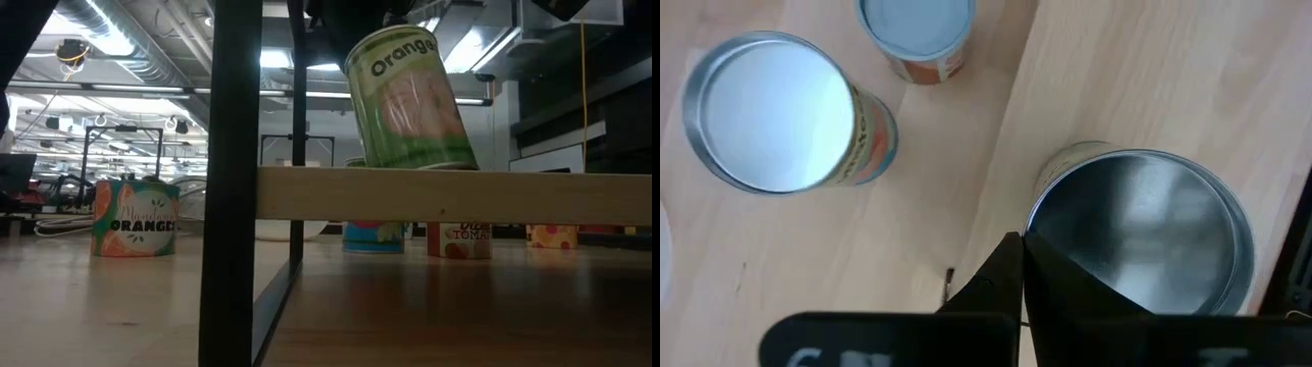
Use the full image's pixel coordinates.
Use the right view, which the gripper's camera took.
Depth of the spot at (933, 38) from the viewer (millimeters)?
About 182 millimeters.
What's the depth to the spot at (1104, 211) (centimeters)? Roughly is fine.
Around 13 centimeters.
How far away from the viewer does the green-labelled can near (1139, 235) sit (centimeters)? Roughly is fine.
I'd say 13 centimeters.
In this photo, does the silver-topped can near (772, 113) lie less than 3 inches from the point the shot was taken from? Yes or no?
No
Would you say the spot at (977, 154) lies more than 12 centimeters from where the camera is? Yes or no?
Yes
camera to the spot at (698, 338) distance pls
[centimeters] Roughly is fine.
The depth is 23 centimeters.
